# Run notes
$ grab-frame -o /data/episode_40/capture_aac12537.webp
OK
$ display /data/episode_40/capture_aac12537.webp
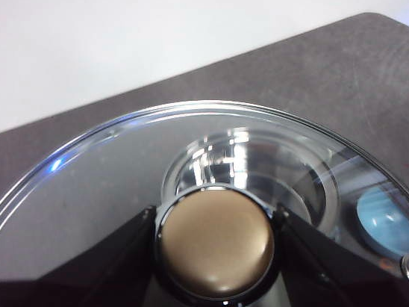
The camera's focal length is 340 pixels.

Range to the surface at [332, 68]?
87.0 cm
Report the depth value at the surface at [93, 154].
19.6 cm
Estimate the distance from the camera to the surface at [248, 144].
20.5 cm
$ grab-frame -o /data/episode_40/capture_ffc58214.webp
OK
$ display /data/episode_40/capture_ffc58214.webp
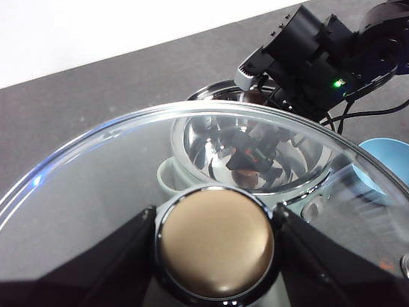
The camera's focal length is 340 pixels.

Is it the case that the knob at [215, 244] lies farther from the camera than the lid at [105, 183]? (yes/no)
no
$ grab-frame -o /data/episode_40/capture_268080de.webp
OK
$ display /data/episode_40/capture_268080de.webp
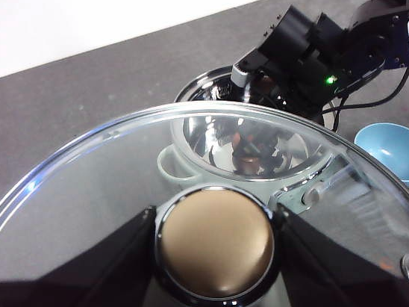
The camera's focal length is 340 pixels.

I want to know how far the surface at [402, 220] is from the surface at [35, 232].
18.8 cm
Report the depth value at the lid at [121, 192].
19.8 cm
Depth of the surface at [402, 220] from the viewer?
17.3 cm
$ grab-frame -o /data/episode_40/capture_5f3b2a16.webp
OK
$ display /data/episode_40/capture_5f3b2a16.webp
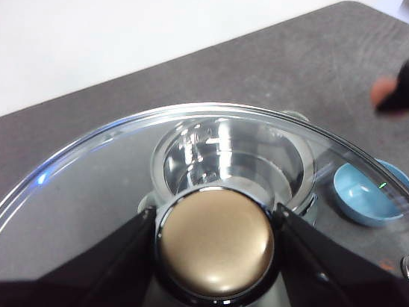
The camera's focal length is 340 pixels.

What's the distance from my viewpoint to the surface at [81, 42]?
80.2 cm
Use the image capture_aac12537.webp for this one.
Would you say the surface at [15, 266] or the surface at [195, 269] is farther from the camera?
the surface at [15, 266]
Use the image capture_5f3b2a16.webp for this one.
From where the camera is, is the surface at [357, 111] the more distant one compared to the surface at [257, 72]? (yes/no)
no
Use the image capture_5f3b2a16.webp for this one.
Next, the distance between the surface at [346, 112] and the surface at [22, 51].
72.0 cm
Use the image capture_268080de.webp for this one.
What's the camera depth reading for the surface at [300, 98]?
39.6 cm
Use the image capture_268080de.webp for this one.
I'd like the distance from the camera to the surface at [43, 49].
80.9 cm
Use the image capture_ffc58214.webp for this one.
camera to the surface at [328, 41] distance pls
33.9 cm
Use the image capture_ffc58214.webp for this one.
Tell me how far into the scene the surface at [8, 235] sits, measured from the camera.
17.0 cm
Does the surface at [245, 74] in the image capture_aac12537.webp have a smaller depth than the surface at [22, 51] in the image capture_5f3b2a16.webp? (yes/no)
no
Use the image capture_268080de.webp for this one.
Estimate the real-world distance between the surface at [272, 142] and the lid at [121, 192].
9.6 cm
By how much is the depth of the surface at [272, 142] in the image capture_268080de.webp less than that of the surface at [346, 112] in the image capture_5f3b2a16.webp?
52.3 cm
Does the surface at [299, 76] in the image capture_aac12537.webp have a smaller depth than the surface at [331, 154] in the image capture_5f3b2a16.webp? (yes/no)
no
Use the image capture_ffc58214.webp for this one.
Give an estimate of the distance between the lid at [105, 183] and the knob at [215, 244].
11.1 cm
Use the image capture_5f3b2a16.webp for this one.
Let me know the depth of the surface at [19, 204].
18.0 cm
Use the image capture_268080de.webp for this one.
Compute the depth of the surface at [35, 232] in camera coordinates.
17.7 cm
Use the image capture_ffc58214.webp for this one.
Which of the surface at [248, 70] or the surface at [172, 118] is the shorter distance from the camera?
the surface at [172, 118]
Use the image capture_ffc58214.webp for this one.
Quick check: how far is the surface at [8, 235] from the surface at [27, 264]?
1.7 cm
